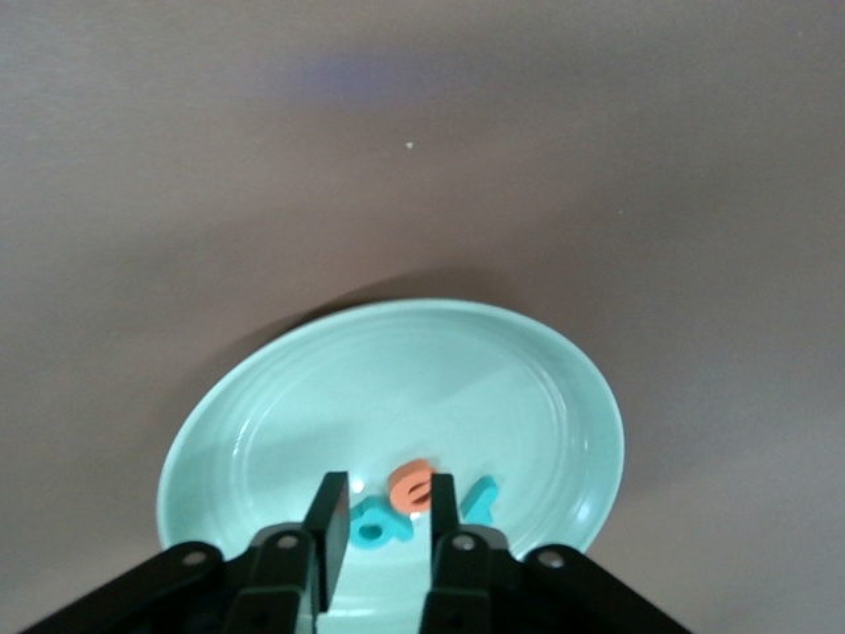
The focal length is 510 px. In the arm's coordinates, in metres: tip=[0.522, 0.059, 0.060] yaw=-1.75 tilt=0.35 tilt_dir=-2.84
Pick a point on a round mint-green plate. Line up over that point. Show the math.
Round mint-green plate: pixel (468, 386)
Spot straight below the gripper: (374, 399)
Gap right in the picture ~ 0.041 m
Gap up in the picture ~ 0.002 m
Picture right, in the arm's axes = (cos(yaw), sin(yaw)) = (cos(-1.75), sin(-1.75)) = (-0.178, -0.984)
Picture up, in the arm's axes = (-sin(yaw), cos(yaw)) = (0.984, -0.178)
Move = gap right * picture right + gap up * picture up = 0.041 * (-0.178, -0.984) + 0.002 * (0.984, -0.178) = (-0.005, -0.041) m
New position = tip + move = (0.522, 0.059) + (-0.005, -0.041) = (0.517, 0.018) m
Distance to move = sqrt((-0.005)**2 + (-0.041)**2) = 0.041 m
Lined up already (within 0.02 m)? 0.041 >= 0.02, so no
